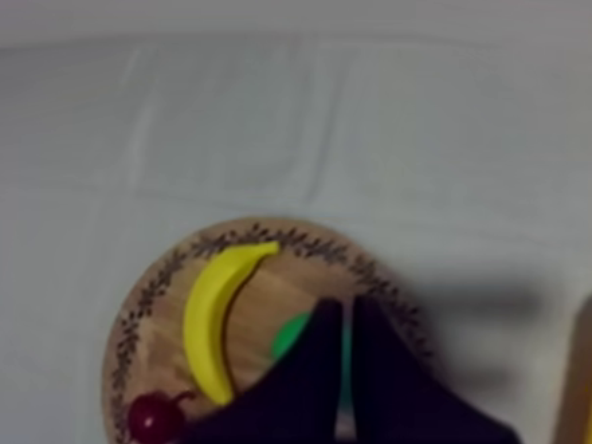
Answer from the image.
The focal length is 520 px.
Please tell me the depth of pixel (x=173, y=421) as seen from the camera. No need to be exact. Reply in plain English.
In camera coordinates, pixel (x=173, y=421) has a depth of 41 cm.
In this picture, how far from the camera is pixel (x=342, y=164)? No need to be exact. Reply in plain English.
The camera depth at pixel (x=342, y=164) is 48 cm.
How far into the scene is pixel (x=500, y=407), counting from the camera? No need to be exact. Reply in plain English.
Pixel (x=500, y=407) lies at roughly 37 cm from the camera.
